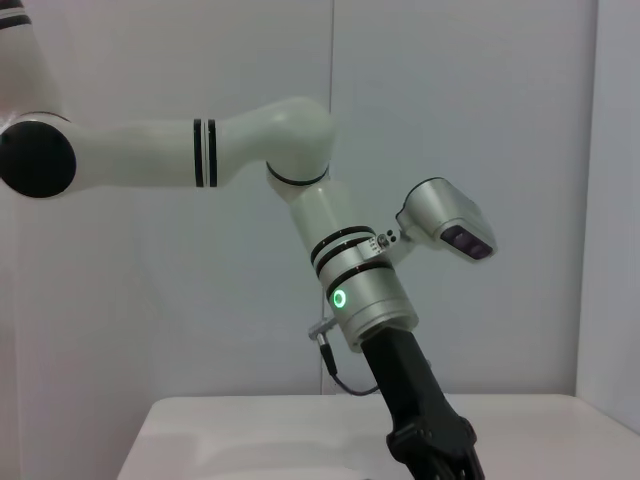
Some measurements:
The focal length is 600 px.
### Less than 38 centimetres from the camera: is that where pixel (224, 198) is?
no

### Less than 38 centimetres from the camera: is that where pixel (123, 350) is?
no

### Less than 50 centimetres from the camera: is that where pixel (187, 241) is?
no

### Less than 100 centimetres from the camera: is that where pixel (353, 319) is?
yes

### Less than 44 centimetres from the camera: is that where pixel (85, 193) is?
no

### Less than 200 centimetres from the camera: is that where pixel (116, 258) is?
yes

